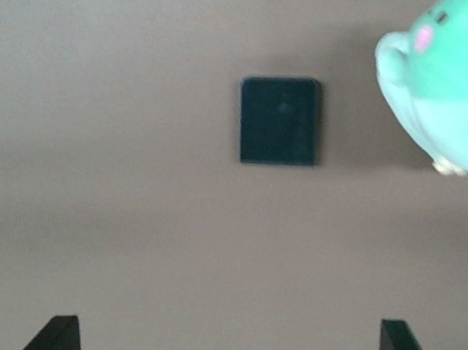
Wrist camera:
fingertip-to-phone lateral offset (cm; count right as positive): 2.5
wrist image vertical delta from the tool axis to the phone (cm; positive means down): -4.8
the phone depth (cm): 47.8
